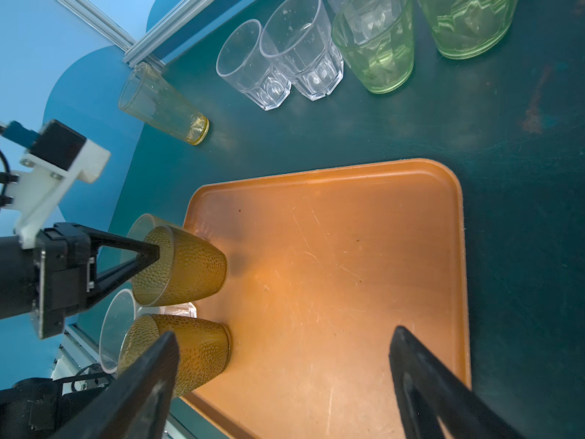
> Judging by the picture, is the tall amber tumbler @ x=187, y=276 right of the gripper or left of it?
left
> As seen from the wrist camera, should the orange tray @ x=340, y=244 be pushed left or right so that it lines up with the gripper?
left
